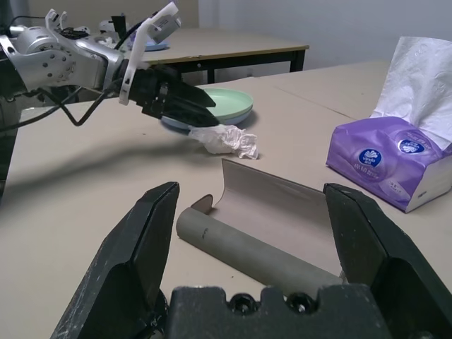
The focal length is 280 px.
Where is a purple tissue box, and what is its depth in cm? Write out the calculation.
Pixel: (383, 155)
Edge pixels: (373, 192), (412, 125)
Size in the image = √((412 - 373)² + (192 - 125)²) = 78 px
Physical size ≈ 8.7 cm
Depth = focal length × physical size / size in the image = 280 × 8.7 / 78 = 31.2 cm
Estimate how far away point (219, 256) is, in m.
0.246
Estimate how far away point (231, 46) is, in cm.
130.2
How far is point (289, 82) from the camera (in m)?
0.796
